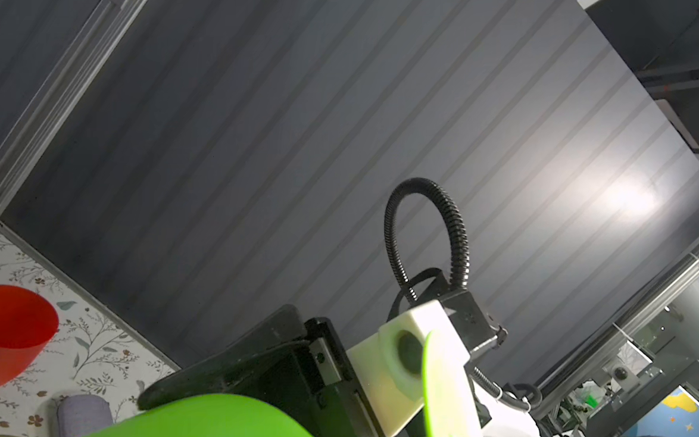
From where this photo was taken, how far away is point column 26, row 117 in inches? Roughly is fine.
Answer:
30
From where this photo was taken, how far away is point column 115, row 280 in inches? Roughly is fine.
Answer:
33
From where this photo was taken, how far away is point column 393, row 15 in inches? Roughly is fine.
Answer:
27
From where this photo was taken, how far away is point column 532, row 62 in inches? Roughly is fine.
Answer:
26
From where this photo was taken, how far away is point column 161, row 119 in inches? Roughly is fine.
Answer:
30
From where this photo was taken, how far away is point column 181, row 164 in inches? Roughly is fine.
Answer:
30
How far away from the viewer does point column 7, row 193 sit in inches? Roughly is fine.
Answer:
32
